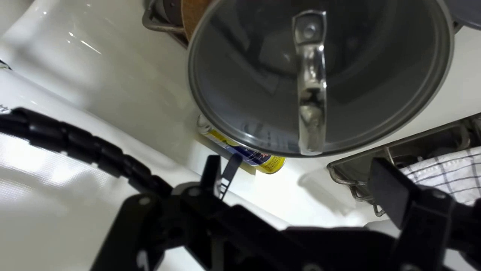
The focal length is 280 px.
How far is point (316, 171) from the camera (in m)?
0.520
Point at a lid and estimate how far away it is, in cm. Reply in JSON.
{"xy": [255, 94], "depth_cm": 23.1}
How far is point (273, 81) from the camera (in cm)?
22.9
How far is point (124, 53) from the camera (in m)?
0.317
